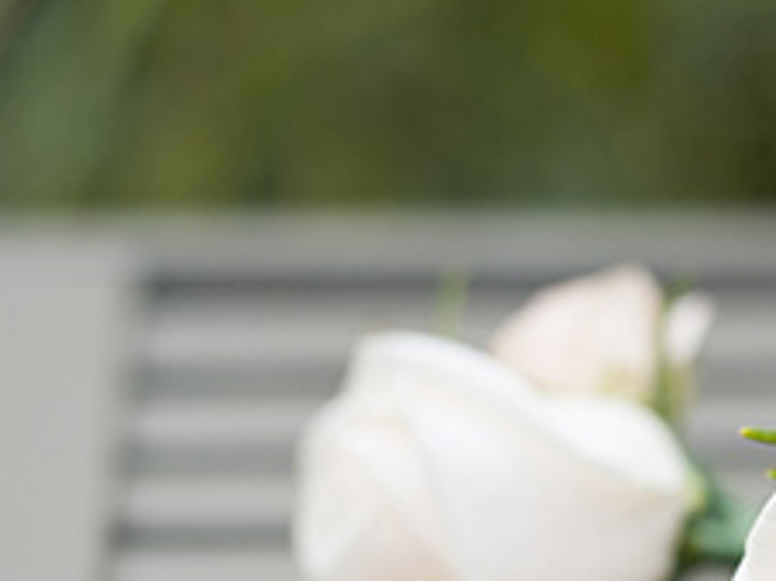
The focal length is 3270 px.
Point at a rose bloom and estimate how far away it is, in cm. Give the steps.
Location: (485, 513)
Edge pixels: (300, 476), (674, 558)
Apparent span = sqrt((674 - 300)^2 + (558 - 476)^2) = 383 px
True span ≈ 6.0 cm
Distance = focal length * true span / apparent span = 3270 * 6.0 / 383 = 51.2 cm
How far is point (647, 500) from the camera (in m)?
0.510
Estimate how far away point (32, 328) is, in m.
0.665
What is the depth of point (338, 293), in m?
0.719
